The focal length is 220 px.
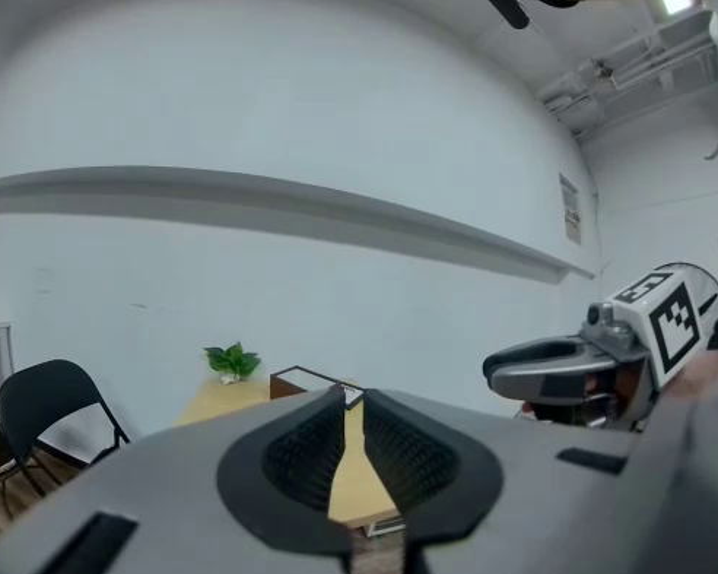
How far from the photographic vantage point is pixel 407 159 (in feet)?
2.837

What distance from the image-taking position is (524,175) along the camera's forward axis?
1175 mm

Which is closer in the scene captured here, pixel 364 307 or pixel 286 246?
pixel 286 246

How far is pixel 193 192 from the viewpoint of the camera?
0.736 m

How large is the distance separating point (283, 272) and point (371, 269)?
379mm

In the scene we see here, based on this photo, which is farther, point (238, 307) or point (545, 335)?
point (545, 335)

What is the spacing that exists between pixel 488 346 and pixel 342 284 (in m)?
1.005

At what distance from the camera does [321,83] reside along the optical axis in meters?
0.738

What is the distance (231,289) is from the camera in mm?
800

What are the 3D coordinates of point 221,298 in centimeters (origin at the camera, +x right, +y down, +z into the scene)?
(-54.4, 4.8, 78.7)

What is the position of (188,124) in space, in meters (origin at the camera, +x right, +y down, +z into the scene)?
(-0.635, -0.601, 0.582)

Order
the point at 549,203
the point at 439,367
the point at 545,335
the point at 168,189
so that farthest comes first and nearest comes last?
the point at 545,335 → the point at 549,203 → the point at 439,367 → the point at 168,189

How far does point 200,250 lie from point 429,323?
3.582 ft

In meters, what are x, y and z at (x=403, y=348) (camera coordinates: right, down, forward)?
(0.215, 0.298, 1.037)

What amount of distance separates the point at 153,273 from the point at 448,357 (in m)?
1.452

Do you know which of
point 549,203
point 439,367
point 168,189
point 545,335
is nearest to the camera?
point 168,189

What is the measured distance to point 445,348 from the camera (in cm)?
112.3

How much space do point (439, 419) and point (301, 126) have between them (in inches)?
37.83

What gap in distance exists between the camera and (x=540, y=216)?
4.013 ft

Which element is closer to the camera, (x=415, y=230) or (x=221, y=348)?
(x=221, y=348)

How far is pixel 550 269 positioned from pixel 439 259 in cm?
125.8

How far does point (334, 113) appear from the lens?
0.759m

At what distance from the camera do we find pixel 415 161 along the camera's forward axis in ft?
2.879
